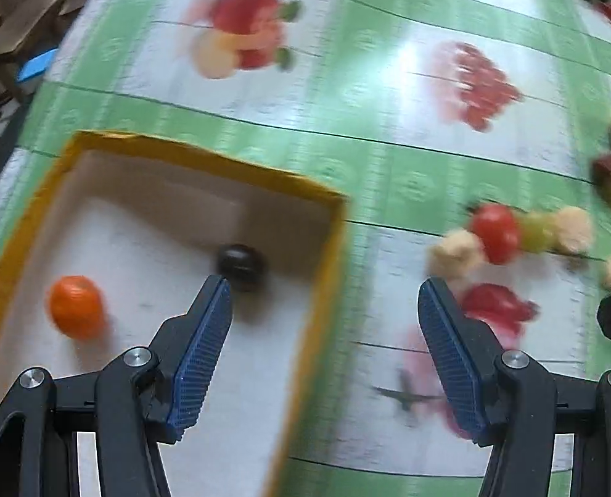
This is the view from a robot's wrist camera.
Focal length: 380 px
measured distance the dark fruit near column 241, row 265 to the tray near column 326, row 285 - 4.8 centimetres
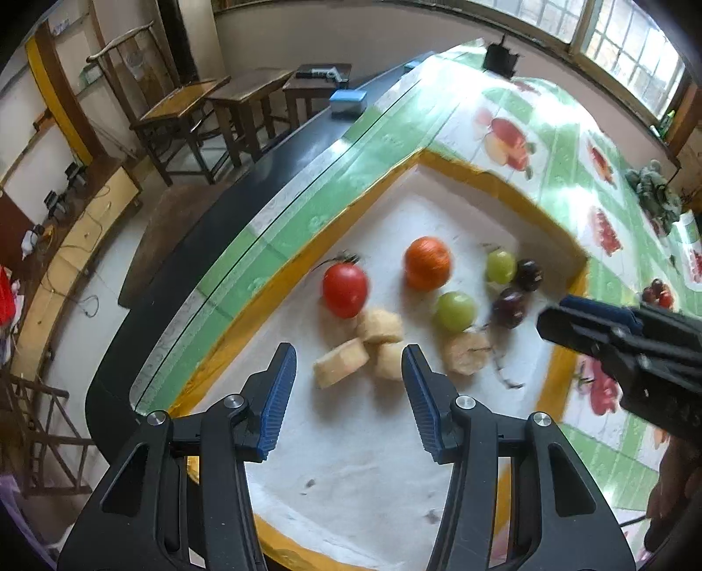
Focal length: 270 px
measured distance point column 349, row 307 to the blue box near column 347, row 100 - 25.8 centimetres
